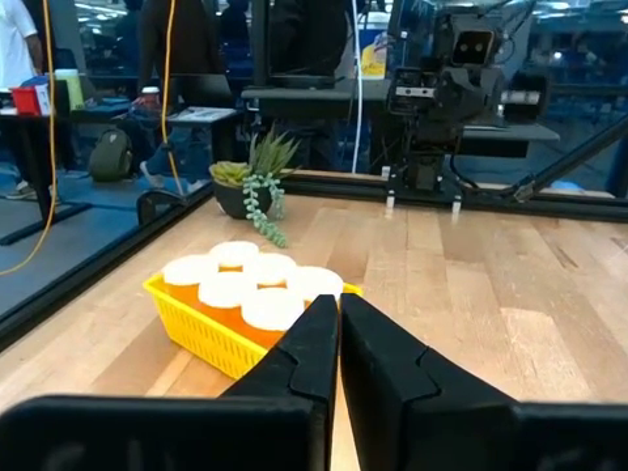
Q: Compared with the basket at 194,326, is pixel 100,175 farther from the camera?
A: yep
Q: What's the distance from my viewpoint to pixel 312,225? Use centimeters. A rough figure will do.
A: 63 centimeters
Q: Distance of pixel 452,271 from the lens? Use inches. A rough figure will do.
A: 20 inches
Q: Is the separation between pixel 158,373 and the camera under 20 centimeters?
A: nope
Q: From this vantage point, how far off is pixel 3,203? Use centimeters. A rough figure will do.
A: 312 centimeters
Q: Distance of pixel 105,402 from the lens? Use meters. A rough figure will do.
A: 0.03 meters
